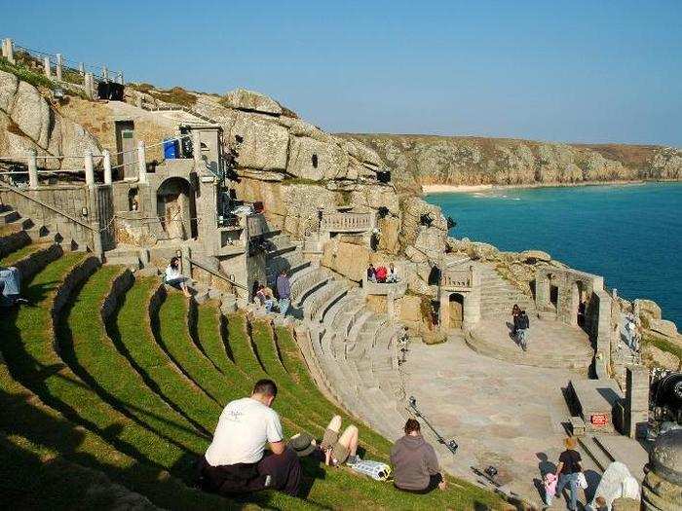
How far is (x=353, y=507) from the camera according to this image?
7.41m

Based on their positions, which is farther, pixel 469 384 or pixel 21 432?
pixel 469 384

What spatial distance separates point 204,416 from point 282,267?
17369 millimetres

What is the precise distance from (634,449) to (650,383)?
3358 millimetres

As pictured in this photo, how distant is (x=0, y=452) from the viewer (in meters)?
5.90

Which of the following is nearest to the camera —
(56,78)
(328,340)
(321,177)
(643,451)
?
(643,451)

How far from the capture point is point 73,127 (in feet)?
84.2

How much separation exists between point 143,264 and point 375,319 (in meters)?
12.4

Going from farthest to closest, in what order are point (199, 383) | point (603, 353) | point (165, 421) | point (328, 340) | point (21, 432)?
1. point (603, 353)
2. point (328, 340)
3. point (199, 383)
4. point (165, 421)
5. point (21, 432)

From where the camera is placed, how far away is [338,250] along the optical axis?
30.1m

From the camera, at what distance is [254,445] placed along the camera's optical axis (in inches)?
253

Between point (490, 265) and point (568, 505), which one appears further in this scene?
point (490, 265)

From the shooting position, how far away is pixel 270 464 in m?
6.69

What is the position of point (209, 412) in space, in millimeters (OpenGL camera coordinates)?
(-2383, -2852, -9977)

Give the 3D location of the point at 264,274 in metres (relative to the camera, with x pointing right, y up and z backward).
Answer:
(-3.36, -0.86, -24.08)

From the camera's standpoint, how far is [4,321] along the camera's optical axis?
1098 cm

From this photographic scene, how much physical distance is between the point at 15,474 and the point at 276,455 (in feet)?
9.11

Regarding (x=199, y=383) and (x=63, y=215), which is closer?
(x=199, y=383)

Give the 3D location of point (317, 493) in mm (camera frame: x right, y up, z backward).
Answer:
(-327, -3275, -7527)

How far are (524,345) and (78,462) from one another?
21.4 meters

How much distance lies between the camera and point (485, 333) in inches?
1048

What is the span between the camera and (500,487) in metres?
13.7

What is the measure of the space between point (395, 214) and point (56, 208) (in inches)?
939
